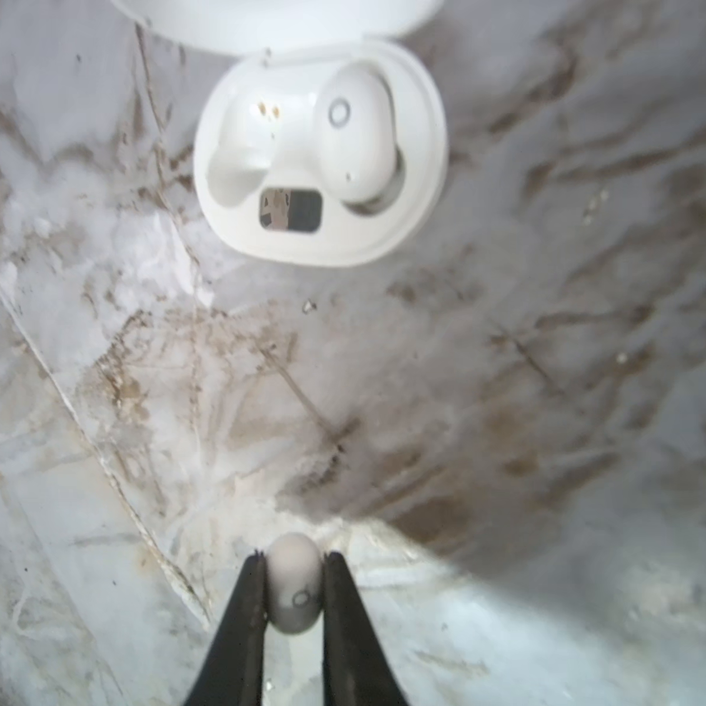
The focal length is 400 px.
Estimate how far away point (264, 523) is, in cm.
12.8
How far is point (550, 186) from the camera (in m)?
0.078
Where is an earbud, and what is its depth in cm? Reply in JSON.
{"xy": [356, 140], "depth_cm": 7.8}
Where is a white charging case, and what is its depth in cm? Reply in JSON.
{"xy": [293, 42], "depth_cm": 8.4}
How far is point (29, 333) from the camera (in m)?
0.178
